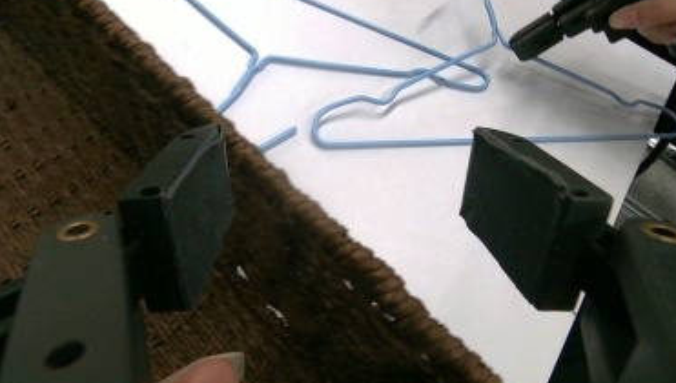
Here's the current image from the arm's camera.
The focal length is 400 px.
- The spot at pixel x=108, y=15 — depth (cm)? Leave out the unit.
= 14.8
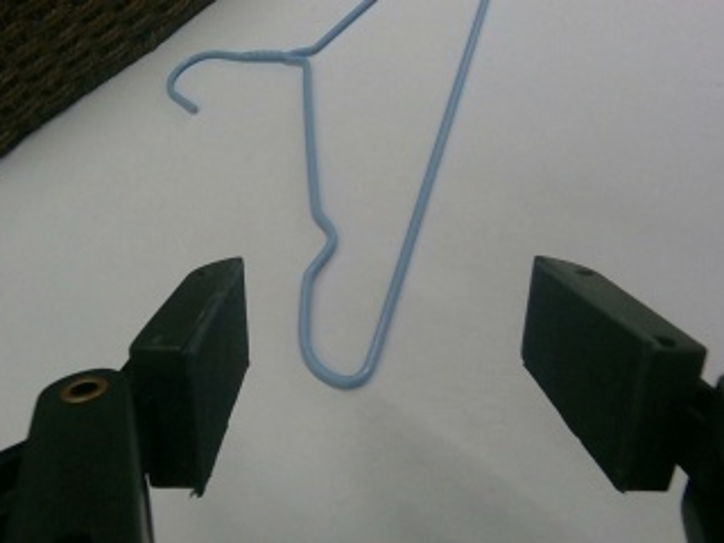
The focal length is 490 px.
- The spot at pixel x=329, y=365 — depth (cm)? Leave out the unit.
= 19.8
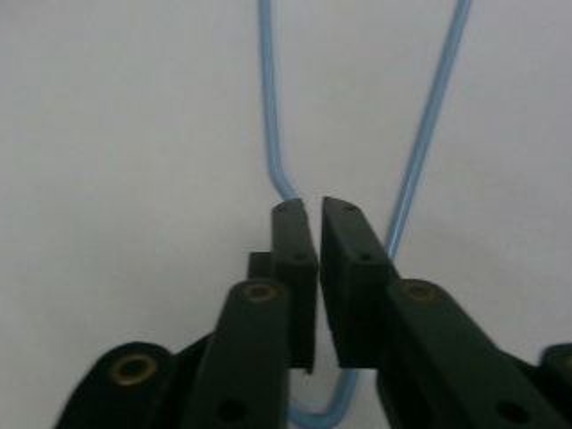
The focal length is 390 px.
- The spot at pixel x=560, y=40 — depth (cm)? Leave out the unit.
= 15.5
